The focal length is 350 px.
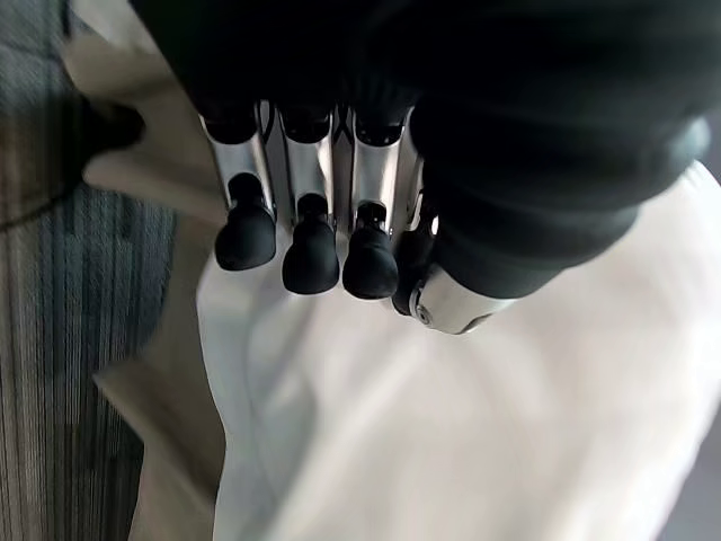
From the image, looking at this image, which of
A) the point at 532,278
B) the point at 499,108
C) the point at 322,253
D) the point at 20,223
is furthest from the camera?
the point at 20,223

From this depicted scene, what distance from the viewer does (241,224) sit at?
0.107 m

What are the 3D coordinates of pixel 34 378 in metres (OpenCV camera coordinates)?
(-0.504, 0.132, 0.532)

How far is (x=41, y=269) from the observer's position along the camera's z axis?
1.597 ft

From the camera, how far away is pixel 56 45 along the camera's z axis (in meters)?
0.413

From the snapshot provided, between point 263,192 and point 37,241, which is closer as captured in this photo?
point 263,192

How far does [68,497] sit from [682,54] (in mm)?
911

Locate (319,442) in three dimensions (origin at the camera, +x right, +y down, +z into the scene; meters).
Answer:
(-0.020, 0.063, 0.146)

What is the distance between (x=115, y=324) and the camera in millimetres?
572

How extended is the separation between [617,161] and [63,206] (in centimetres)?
62.3

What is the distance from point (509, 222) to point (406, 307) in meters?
0.063

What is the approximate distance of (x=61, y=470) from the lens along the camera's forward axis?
0.604 meters

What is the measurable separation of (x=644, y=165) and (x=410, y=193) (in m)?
0.078

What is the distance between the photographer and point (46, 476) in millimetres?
593

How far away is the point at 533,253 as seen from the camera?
6.7cm

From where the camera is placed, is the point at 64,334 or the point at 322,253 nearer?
the point at 322,253

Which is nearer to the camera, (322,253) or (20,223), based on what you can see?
(322,253)

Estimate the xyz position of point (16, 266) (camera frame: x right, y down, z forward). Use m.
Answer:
(-0.470, -0.032, 0.469)

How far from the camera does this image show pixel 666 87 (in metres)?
0.043

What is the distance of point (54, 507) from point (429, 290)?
86.4 cm

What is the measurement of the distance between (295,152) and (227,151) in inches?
0.78

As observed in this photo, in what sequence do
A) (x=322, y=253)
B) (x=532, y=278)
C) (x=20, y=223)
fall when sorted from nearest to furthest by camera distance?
(x=532, y=278) < (x=322, y=253) < (x=20, y=223)

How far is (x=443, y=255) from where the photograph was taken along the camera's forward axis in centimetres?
8.4
